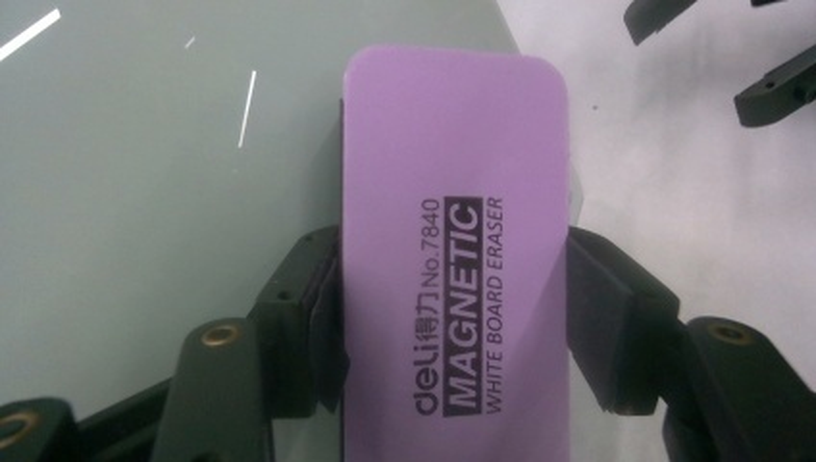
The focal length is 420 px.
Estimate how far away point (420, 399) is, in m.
0.08
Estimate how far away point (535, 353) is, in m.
0.08
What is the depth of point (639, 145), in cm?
25.1
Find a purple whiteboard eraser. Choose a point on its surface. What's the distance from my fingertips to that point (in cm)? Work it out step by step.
Where the fingertips would meet: at (443, 259), depth ≈ 11.4 cm
Purple whiteboard eraser: at (457, 397), depth ≈ 7.9 cm
Ahead = object depth - fingertip depth = 7.9 - 11.4 = -3.5 cm
Right of the fingertips ≈ 0.0 cm
Down from the fingertips ≈ 2.4 cm
Distance = sqrt(ahead^2 + right^2 + down^2) = sqrt((-3.5)^2 + 0.0^2 + 2.4^2) = 4.2 cm
